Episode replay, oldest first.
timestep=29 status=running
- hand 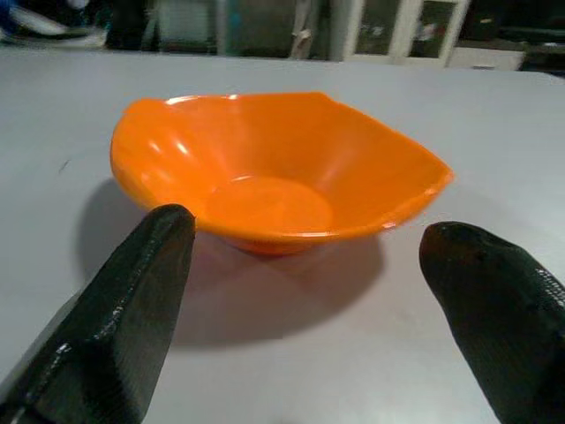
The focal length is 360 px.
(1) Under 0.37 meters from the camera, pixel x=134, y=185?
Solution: yes
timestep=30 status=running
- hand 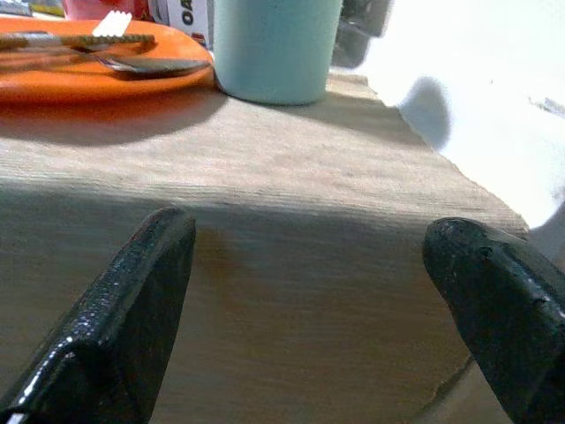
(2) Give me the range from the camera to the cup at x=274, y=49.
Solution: about 0.209 meters
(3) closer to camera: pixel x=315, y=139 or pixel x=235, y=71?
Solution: pixel x=315, y=139
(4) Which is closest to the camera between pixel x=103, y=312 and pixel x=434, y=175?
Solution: pixel x=103, y=312
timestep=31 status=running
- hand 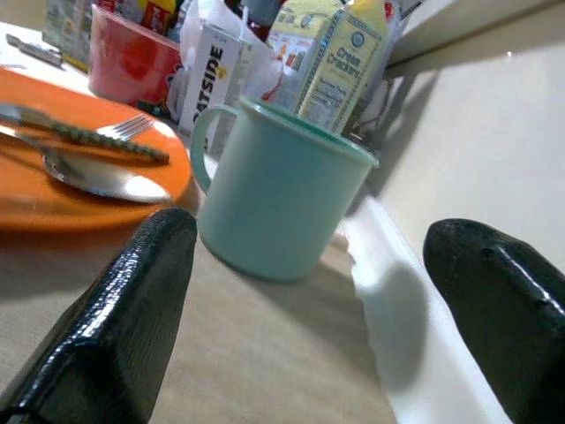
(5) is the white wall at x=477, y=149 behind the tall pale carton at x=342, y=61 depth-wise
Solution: no
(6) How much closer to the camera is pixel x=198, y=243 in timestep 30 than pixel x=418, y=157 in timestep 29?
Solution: 0.092 meters
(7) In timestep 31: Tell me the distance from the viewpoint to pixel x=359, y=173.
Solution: about 0.186 meters
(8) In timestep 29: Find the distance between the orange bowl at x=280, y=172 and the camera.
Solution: about 0.272 meters
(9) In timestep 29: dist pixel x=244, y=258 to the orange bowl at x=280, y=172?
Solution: about 0.095 meters
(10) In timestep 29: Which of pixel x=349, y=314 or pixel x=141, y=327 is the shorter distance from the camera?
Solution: pixel x=141, y=327
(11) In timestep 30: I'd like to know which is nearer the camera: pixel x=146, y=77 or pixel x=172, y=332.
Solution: pixel x=172, y=332
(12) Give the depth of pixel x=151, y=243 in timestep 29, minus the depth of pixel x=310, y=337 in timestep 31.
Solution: -0.080 meters
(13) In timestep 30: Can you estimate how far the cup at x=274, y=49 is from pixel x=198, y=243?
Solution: about 0.137 meters
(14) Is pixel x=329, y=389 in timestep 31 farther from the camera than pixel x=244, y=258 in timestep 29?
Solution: no
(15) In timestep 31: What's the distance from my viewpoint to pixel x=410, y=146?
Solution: about 0.326 meters
